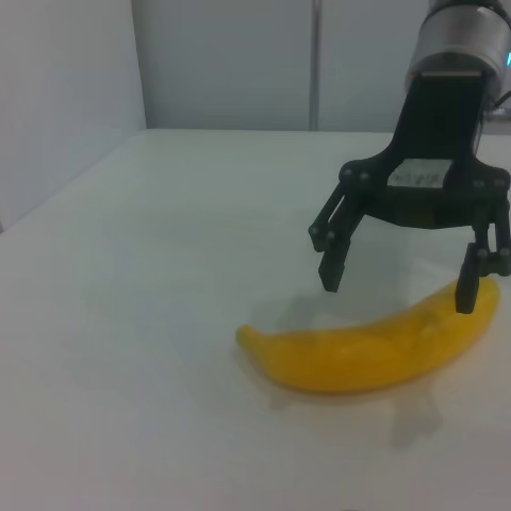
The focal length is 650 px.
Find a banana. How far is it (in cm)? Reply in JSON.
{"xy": [364, 357], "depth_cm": 38.0}
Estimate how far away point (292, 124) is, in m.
0.880
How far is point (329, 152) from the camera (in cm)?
76.6
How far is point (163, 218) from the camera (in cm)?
63.6
